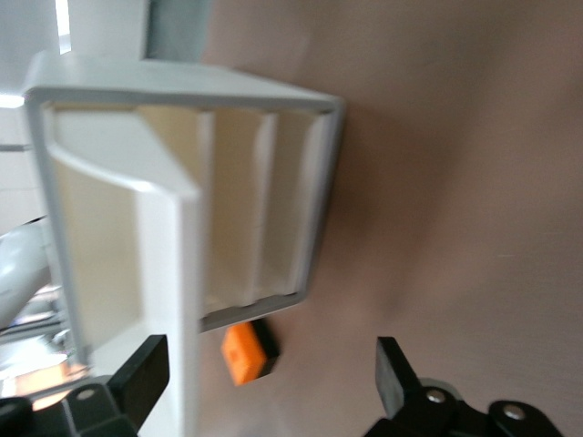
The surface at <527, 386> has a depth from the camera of 0.263 m.
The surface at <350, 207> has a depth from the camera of 0.407 m.
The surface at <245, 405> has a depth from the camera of 0.740 m.
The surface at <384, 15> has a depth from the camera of 0.337 m.
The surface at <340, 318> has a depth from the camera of 0.443 m.
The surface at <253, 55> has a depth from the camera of 0.556 m.
